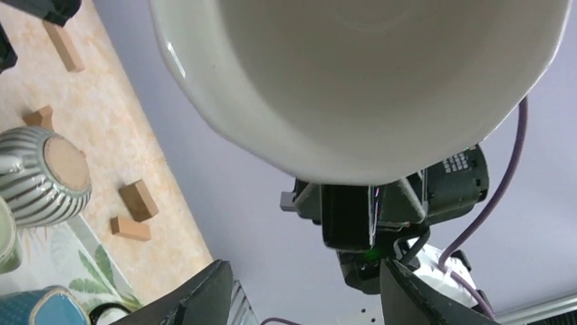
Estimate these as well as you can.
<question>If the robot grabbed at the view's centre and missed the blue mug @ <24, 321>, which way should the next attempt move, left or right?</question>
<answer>left</answer>
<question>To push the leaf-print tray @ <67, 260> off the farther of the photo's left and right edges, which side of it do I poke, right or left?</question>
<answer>left</answer>
